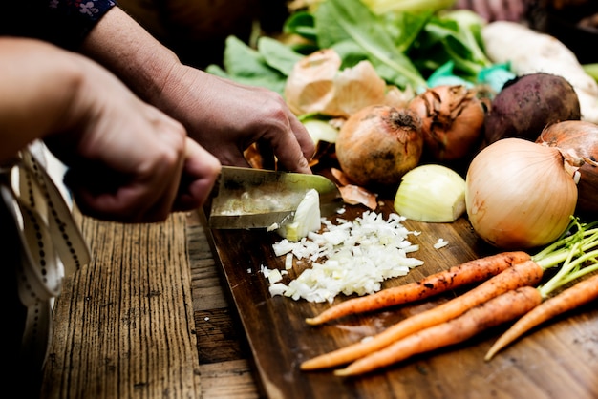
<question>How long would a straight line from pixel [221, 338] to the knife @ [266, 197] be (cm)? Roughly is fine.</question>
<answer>12 centimeters</answer>
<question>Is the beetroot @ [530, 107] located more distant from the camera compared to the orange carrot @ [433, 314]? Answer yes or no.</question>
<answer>Yes</answer>
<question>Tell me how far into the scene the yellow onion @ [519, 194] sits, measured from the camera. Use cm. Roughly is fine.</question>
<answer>60 centimeters</answer>
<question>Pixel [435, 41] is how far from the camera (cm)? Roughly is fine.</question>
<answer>93 centimeters</answer>
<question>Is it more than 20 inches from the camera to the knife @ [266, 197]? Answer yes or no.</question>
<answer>Yes</answer>
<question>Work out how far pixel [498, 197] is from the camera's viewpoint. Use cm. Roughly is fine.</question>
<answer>61 centimeters</answer>
